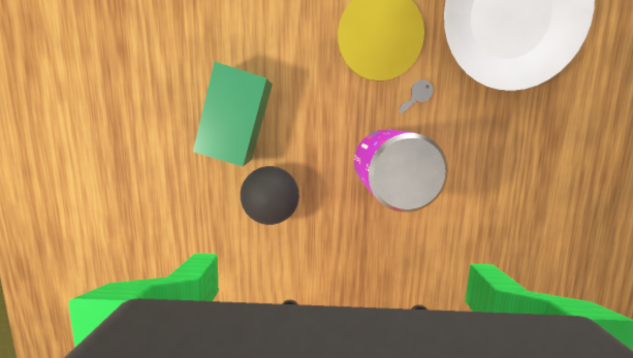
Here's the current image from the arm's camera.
**Question:** Camera-to-can at <402, 168> range? No need to be exact. Reply in plain English.
**Answer:** Looks like 13 inches.

**Question:** Camera-to-key at <418, 94> range? No need to be exact. Reply in plain English.
**Answer:** Looks like 16 inches.

**Question:** Camera-to-block at <232, 115> range? No need to be exact. Reply in plain English.
**Answer:** Looks like 14 inches.

**Question:** Camera-to-ball at <270, 195> range? No need to be exact. Reply in plain English.
**Answer:** Looks like 14 inches.

**Question:** Camera-to-plate at <518, 14> range? No need to be exact. Reply in plain English.
**Answer:** Looks like 16 inches.

**Question:** Camera-to-coaster at <380, 34> range? No need to be exact. Reply in plain English.
**Answer:** Looks like 16 inches.

**Question:** Estimate how far the spot at pixel <581, 256> lies from the coaster at <380, 34> in the physical scene. No need to be exact. Reply in plain English.
**Answer:** I'd say 15 inches.

**Question:** For this image, determine the depth of the spot at pixel <69, 187>. No need to be exact. Reply in plain English.
**Answer:** Estimated at 17 inches.

